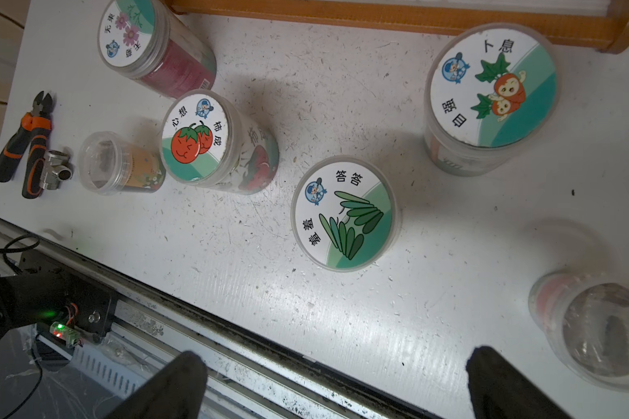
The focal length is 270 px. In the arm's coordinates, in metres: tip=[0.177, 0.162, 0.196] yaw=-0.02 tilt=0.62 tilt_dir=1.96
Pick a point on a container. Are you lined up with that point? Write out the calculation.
Container: at (150, 48)
Spot straight below the gripper: (382, 285)
Offset right in the image ≈ -0.220 m
Offset up in the image ≈ 0.220 m
Image right, in the arm's axes = (cos(yaw), sin(yaw)) = (cos(-0.02), sin(-0.02)) = (1.000, -0.020)
Image up, in the arm's axes = (-sin(yaw), cos(yaw)) = (0.020, 1.000)
Move = offset right * image right + offset up * image up = -0.220 * (1.000, -0.020) + 0.220 * (0.020, 1.000) = (-0.216, 0.224) m
New position = tip + move = (0.177, 0.162) + (-0.216, 0.224) = (-0.039, 0.386) m
Distance to move = sqrt((-0.216)^2 + 0.224^2) = 0.311 m
Lined up (within 0.02 m)? 0.311 >= 0.02, so no
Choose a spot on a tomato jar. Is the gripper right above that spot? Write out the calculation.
Tomato jar: at (220, 152)
Spot straight below the gripper: (382, 285)
Offset right in the image ≈ -0.131 m
Offset up in the image ≈ 0.112 m
Image right, in the arm's axes = (cos(yaw), sin(yaw)) = (cos(-0.02), sin(-0.02)) = (1.000, -0.020)
Image up, in the arm's axes = (-sin(yaw), cos(yaw)) = (0.020, 1.000)
Move = offset right * image right + offset up * image up = -0.131 * (1.000, -0.020) + 0.112 * (0.020, 1.000) = (-0.129, 0.115) m
New position = tip + move = (0.177, 0.162) + (-0.129, 0.115) = (0.048, 0.277) m
Distance to move = sqrt((-0.129)^2 + 0.115^2) = 0.173 m
Lined up (within 0.02 m)? 0.173 >= 0.02, so no
